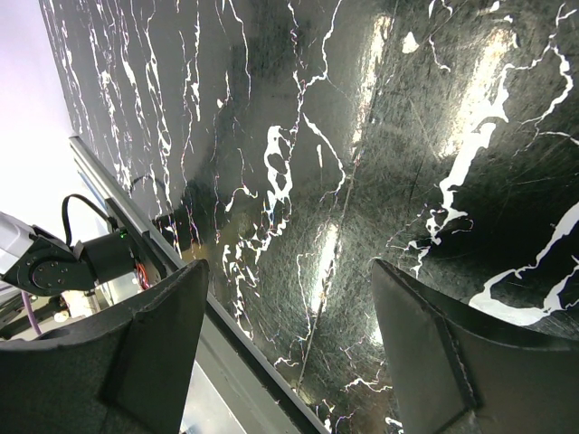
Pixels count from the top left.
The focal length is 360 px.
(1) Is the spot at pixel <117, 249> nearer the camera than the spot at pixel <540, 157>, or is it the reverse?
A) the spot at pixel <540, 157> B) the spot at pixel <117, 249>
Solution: A)
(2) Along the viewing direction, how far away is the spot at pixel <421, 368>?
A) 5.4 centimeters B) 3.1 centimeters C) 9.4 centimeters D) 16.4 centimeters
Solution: C)
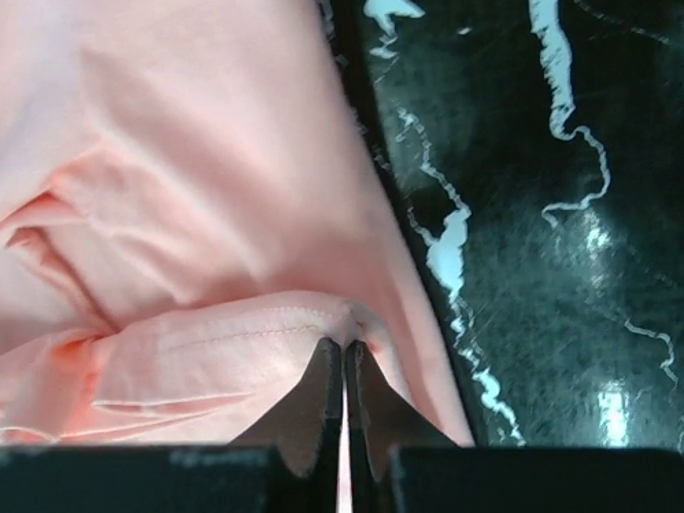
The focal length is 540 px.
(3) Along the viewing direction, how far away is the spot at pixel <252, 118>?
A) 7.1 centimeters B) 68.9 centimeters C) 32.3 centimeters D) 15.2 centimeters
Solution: D)
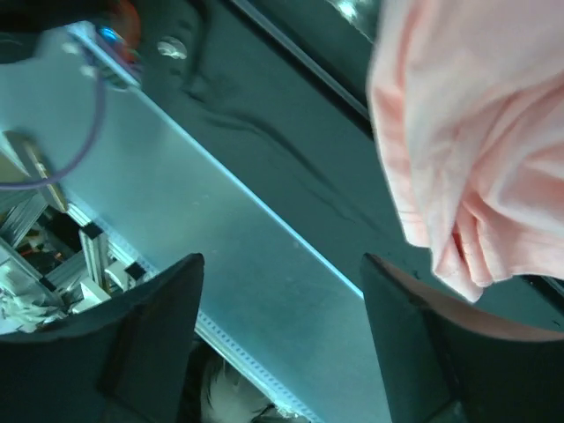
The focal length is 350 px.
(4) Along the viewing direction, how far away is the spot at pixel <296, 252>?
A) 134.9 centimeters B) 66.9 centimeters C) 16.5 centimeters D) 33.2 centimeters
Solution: D)
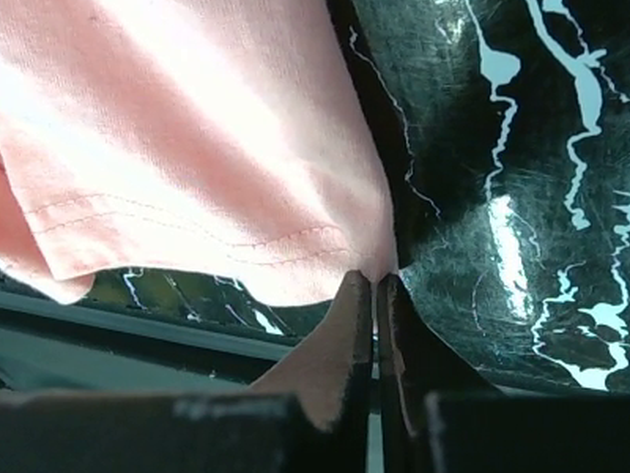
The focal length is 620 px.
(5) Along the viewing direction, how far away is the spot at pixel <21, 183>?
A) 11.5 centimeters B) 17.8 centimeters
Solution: B)
